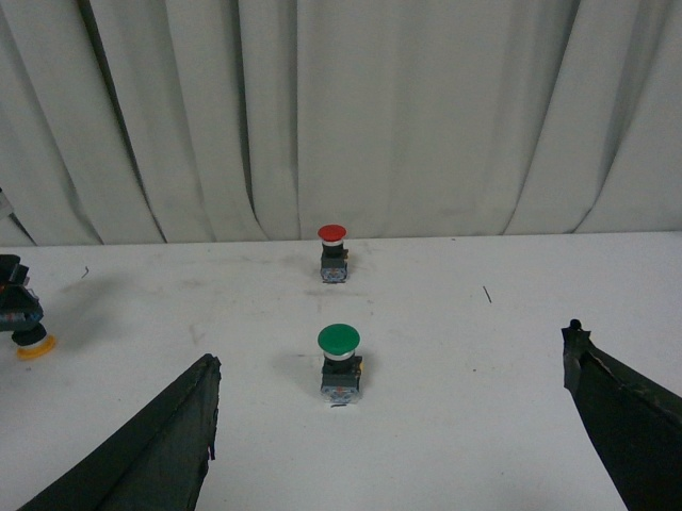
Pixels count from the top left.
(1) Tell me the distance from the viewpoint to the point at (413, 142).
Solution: About 24 inches from the camera.
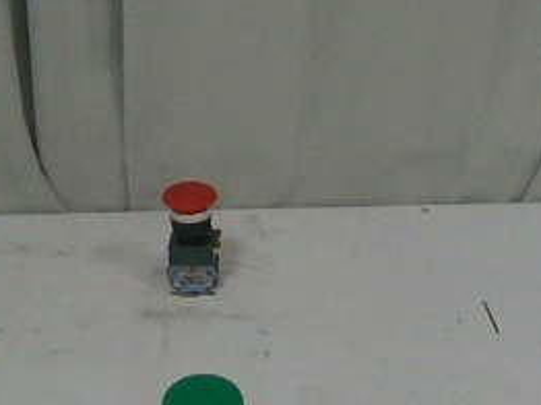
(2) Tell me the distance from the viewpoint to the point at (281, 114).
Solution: About 26 inches from the camera.
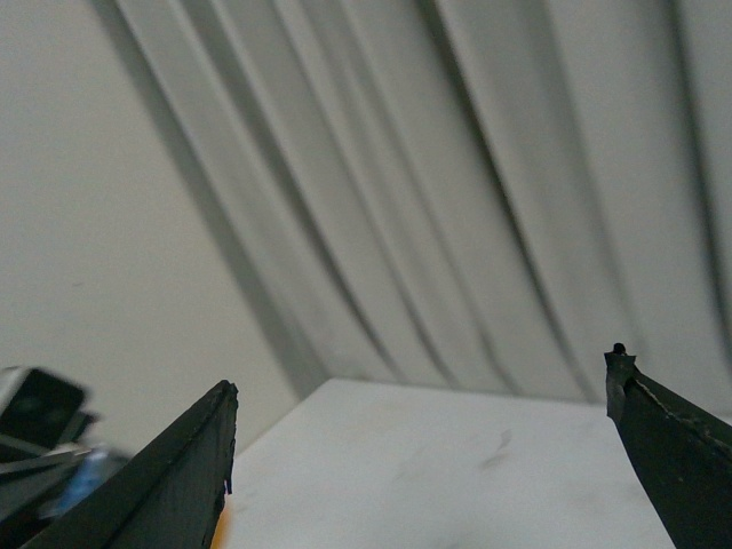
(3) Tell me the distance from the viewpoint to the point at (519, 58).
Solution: About 16 inches from the camera.
